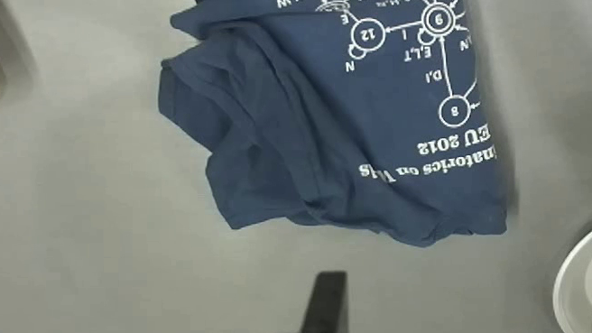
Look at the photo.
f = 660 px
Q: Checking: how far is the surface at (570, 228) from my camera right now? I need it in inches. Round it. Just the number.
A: 25
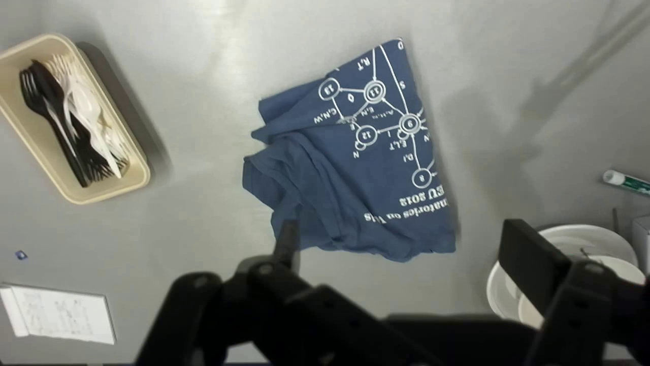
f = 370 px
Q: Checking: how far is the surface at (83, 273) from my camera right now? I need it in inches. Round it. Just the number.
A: 27
